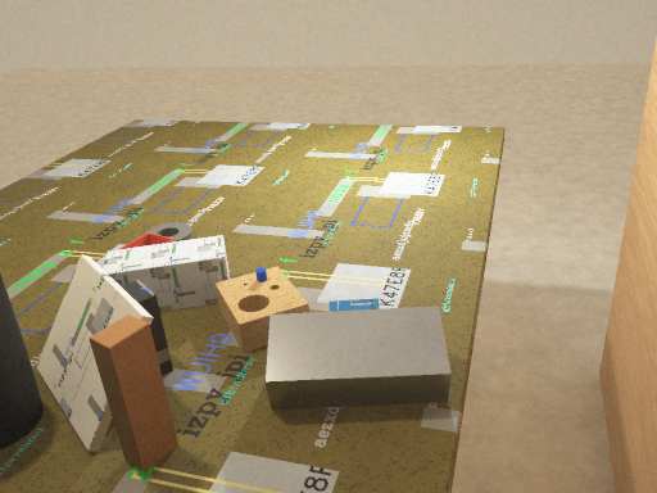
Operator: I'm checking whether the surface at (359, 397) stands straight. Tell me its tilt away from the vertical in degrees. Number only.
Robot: 17
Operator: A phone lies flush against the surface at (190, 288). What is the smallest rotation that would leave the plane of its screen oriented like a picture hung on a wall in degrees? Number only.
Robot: 0
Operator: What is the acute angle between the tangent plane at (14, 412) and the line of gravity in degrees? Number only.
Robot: 3
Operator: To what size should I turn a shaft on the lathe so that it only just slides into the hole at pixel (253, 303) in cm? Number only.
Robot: 3.6
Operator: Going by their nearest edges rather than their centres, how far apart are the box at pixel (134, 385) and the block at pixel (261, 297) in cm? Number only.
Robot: 13.4
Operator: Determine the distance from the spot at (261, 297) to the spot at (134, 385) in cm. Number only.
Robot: 23.3
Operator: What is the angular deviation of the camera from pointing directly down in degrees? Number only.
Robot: 63
